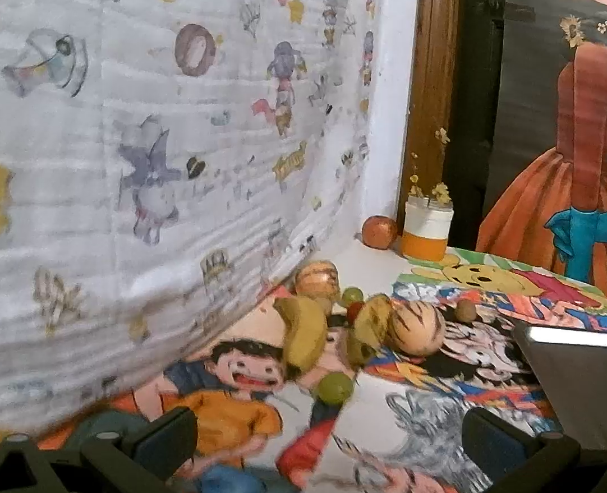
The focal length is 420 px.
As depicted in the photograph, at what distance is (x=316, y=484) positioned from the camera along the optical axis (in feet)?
0.672

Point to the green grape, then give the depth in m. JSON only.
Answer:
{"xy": [335, 388], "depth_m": 0.281}

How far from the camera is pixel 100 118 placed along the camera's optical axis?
185 mm

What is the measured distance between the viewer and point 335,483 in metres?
0.206

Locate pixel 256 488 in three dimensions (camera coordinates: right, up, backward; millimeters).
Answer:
(-28, -131, -200)

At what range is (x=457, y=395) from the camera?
0.990 feet

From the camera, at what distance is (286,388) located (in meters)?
0.304

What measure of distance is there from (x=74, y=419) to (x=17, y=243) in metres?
0.123

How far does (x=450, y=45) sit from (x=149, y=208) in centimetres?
68.6

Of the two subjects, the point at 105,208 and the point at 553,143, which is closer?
the point at 105,208

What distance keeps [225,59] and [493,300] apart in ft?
1.432

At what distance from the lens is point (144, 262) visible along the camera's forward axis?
23.3 cm

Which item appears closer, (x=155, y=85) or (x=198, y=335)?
(x=155, y=85)

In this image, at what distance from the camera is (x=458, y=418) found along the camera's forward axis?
0.272 metres

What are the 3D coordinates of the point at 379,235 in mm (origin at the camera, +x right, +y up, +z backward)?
(134, 21, -731)

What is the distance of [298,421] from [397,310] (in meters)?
0.156

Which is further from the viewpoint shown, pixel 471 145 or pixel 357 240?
pixel 471 145

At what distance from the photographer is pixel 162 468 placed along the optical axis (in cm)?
10.1
